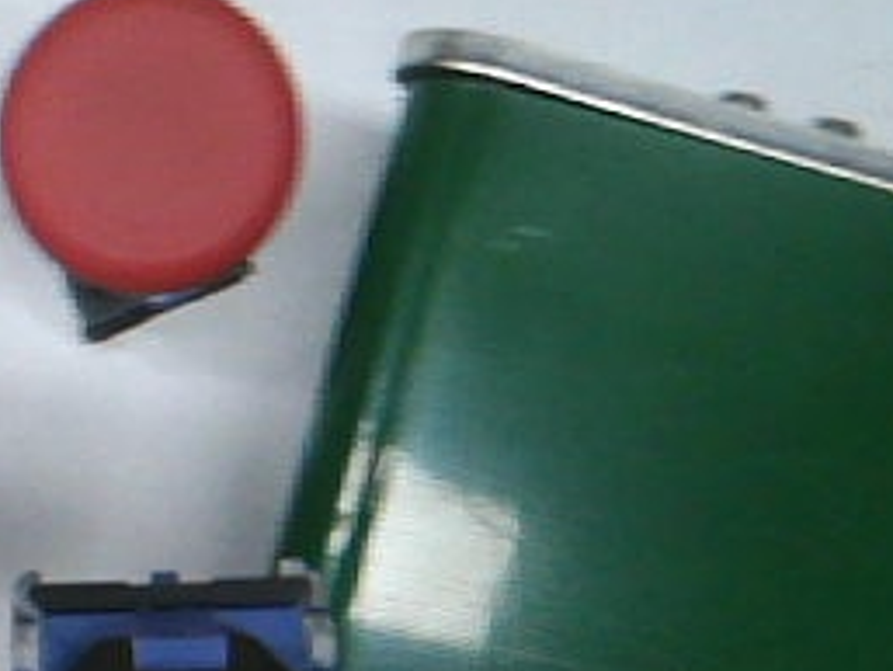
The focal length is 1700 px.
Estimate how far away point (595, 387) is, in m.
0.22
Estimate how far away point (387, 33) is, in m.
0.29
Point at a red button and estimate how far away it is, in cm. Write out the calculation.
Location: (154, 123)
Edge pixels: (1, 139), (300, 139)
Size in pixels = 300 − 1 = 299 px
True size ≈ 3.7 cm
Distance from the camera = focal length × true size ÷ size in pixels = 1700 × 3.7 ÷ 299 = 21.0 cm
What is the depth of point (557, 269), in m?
0.22
